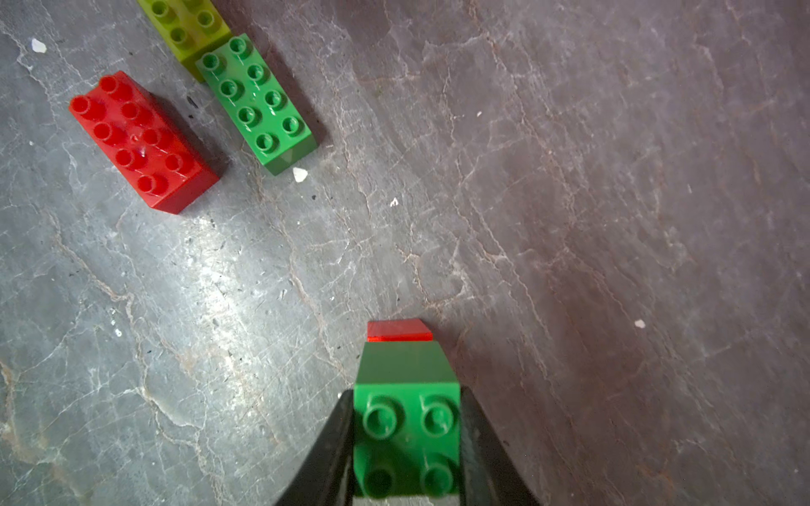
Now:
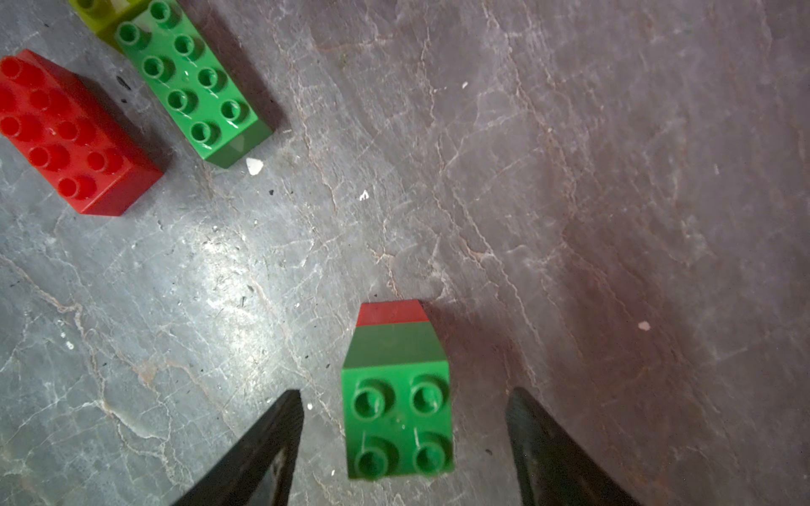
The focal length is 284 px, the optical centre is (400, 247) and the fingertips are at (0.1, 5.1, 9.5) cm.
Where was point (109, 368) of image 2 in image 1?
[153, 355]
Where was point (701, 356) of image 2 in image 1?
[691, 353]
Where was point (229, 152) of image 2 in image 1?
[281, 161]
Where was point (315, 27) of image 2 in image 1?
[356, 63]
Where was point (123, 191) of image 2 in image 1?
[188, 190]
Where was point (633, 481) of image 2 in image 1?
[641, 474]
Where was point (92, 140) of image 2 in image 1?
[170, 145]
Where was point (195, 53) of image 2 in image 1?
[263, 78]
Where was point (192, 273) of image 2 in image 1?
[239, 266]
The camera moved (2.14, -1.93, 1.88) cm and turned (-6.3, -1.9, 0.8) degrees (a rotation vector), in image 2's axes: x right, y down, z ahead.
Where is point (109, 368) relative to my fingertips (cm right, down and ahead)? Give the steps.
Same point in image 1: (153, 355)
Lens distortion: small
Corrected for the turn = (153, 355) rotated by (6.3, 1.9, -0.8) degrees = (178, 321)
Parallax in x = 178 - 109 = 69 px
Pixels from centre = 178 - 400 = -222 px
Depth = (focal length * move right - pixels from centre * move ahead) / parallax = (284 * 2.14 - (-222) * 1.88) / 69 = (607.76 - (-417.36)) / 69 = 1025.12 / 69 = 14.9 cm
Right of the camera: about -15.3 cm
Down from the camera: about 5.9 cm
Offset = (right, down, depth) - fingertips = (-15.3, 5.9, 14.9) - (0.1, 5.1, 9.5) = (-15.4, 0.8, 5.4) cm
Between the fingers? no
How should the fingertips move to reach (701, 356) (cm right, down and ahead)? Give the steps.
Same point in image 1: (691, 353)
Lens distortion: small
Corrected for the turn = (691, 353) rotated by (6.3, 1.9, -0.8) degrees = (702, 318)
Parallax in y = 318 - 356 = -38 px
Pixels from centre = 318 - 247 = 71 px
Depth = (focal length * move down - pixels from centre * move ahead) / parallax = (284 * (-1.93) - 71 * 1.88) / (-38) = (-548.12 - 133.48) / (-38) = -681.6 / (-38) = 17.9 cm
Right of the camera: about 19.0 cm
Down from the camera: about 6.4 cm
Offset = (right, down, depth) - fingertips = (19.0, 6.4, 17.9) - (0.1, 5.1, 9.5) = (18.9, 1.3, 8.4) cm
Between the fingers? no
